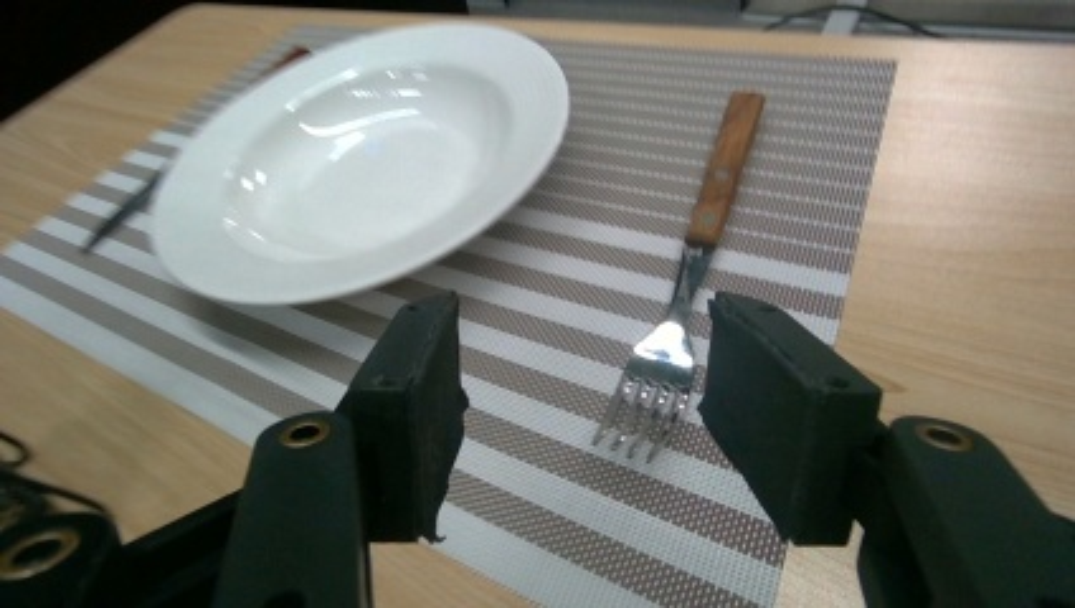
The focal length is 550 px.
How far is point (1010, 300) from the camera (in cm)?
18.6
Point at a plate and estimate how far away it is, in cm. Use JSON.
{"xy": [356, 168], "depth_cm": 29.9}
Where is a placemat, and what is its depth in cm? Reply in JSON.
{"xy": [594, 528], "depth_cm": 16.8}
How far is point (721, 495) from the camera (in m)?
0.166
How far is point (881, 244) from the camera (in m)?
0.210
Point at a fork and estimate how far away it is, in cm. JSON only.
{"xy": [650, 396], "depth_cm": 18.7}
